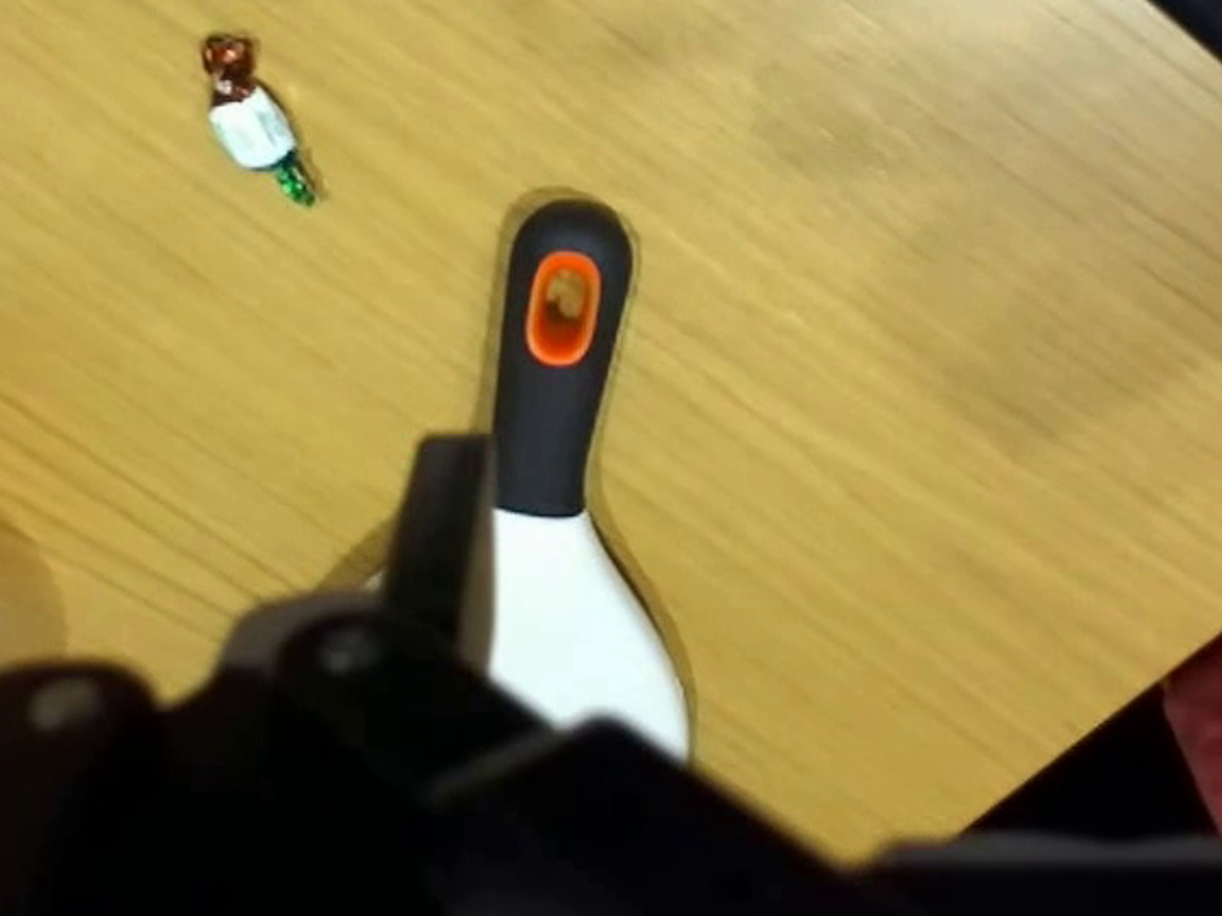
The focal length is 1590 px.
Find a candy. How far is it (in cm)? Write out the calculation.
Pixel: (255, 135)
Edge pixels: (209, 37), (284, 195)
Span in pixels = √((284 - 209)² + (195 - 37)²) = 175 px
Physical span ≈ 5.5 cm
Depth = focal length × physical span / span in pixels = 1590 × 5.5 / 175 = 50.0 cm
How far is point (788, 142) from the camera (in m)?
0.477
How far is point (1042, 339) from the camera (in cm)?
50.9
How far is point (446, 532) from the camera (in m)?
0.134
